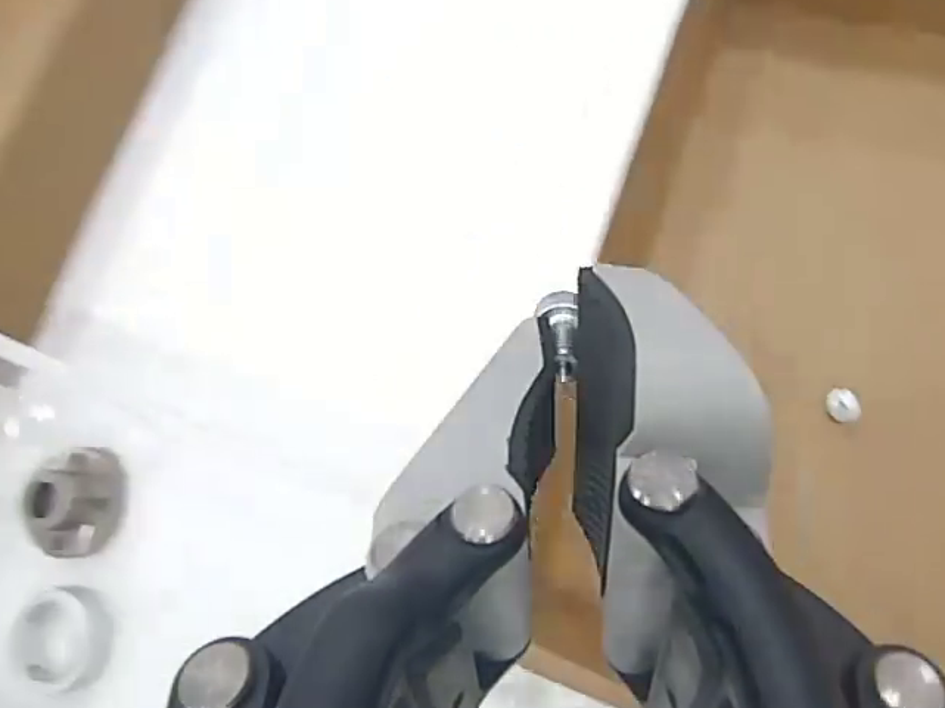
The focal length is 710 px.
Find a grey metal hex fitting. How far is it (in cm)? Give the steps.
Position in the image: (74, 503)
Edges: (59, 456), (96, 552)
Size in the image = √((96 − 59)² + (552 − 456)²) = 103 px
Physical size ≈ 5.1 cm
Depth = focal length × physical size ÷ size in the image = 710 × 5.1 ÷ 103 = 35.2 cm
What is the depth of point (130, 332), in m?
0.383
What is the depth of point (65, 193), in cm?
39.0
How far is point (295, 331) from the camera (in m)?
0.365
